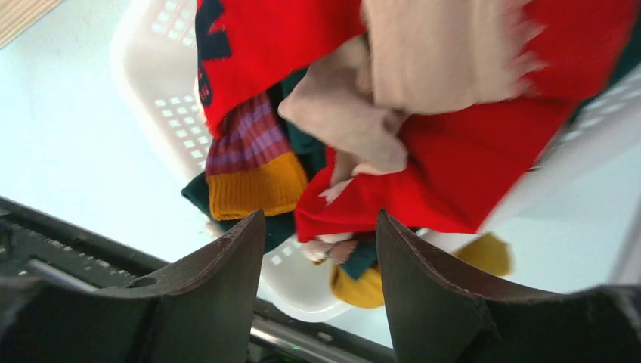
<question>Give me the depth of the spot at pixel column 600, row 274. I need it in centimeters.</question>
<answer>25.3 centimeters</answer>
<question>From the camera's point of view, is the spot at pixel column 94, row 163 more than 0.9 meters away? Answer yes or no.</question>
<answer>No</answer>
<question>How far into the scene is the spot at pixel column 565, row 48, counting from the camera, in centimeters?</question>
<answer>14.5 centimeters</answer>
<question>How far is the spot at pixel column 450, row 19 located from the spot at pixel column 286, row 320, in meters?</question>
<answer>0.340 meters</answer>
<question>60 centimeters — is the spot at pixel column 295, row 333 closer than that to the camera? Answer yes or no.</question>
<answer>Yes</answer>
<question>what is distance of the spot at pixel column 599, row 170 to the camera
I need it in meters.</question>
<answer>0.242 meters</answer>
